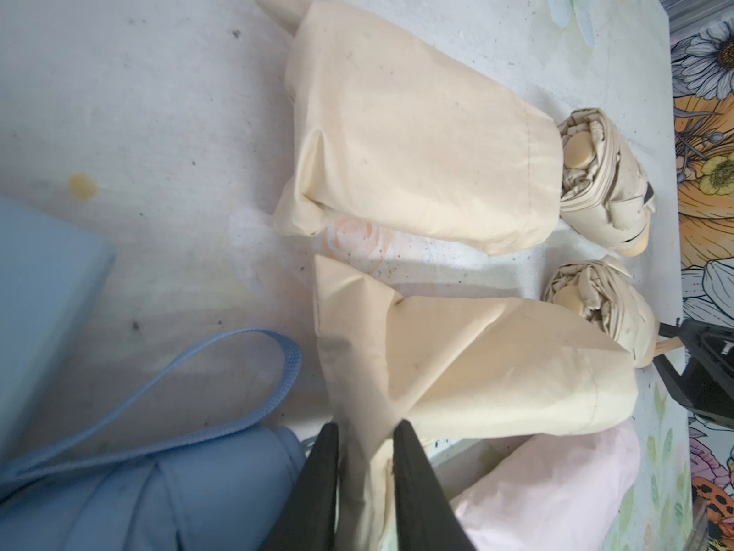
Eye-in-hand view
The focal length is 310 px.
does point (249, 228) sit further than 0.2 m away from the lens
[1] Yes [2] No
2
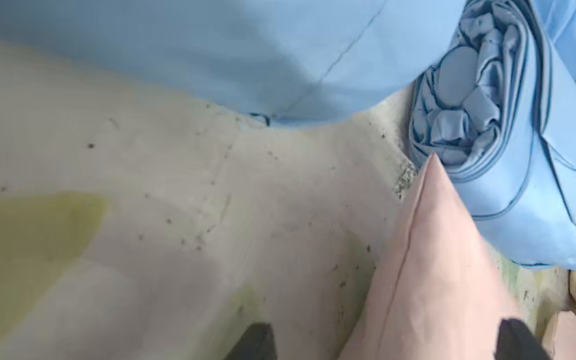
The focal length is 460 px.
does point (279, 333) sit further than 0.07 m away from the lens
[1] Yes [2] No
1
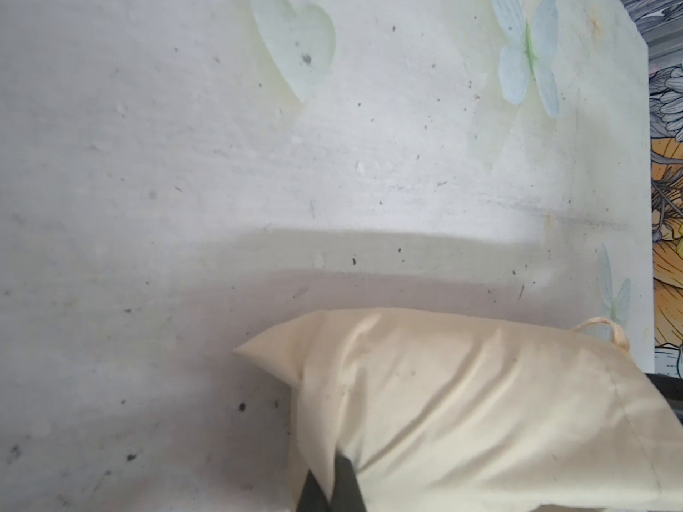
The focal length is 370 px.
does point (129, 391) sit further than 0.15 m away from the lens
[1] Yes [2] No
2
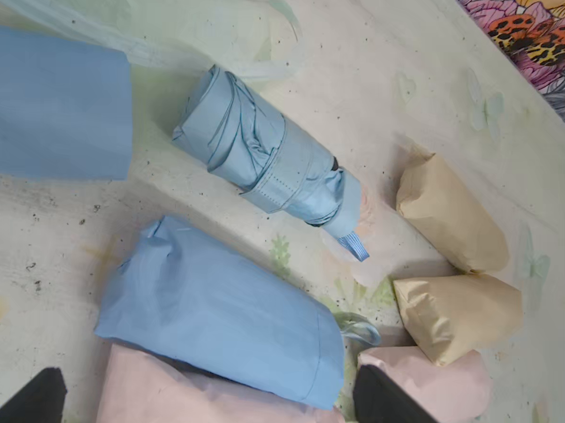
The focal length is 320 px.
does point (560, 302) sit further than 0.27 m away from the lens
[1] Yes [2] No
1
